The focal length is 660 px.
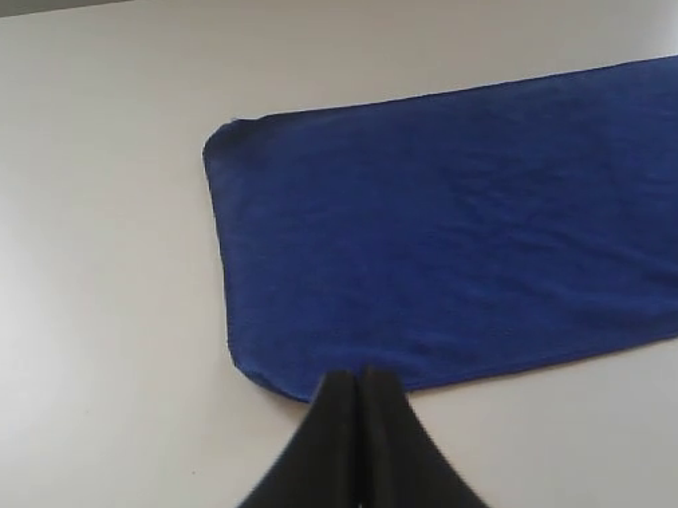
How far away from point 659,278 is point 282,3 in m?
0.51

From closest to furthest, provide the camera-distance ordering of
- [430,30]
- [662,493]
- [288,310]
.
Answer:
[662,493]
[288,310]
[430,30]

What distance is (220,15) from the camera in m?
0.74

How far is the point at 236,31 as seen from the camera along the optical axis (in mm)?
715

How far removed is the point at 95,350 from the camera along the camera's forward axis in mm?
456

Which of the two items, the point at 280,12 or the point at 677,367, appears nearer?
the point at 677,367

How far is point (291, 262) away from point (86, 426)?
17.4 centimetres

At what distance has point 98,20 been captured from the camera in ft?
2.44

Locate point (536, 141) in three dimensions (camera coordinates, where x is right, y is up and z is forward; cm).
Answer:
(16.8, 9.5, 55.7)

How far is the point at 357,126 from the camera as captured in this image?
23.17 inches

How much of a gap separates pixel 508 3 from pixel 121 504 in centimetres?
62.0

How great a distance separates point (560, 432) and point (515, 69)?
37.8cm

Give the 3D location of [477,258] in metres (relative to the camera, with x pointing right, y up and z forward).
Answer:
(0.102, -0.003, 0.482)

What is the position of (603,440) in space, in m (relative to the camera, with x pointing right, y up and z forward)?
(0.157, -0.111, 0.394)

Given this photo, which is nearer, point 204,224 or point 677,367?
point 677,367

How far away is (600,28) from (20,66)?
1.969 feet

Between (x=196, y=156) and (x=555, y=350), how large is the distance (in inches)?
13.47

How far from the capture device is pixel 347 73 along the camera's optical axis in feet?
2.14

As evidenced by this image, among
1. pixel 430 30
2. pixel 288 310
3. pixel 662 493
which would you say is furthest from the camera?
pixel 430 30

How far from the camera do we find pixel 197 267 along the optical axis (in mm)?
500

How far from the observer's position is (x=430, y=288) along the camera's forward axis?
1.534 ft

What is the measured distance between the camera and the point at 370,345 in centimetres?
43.8

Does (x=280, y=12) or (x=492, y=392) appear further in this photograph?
(x=280, y=12)
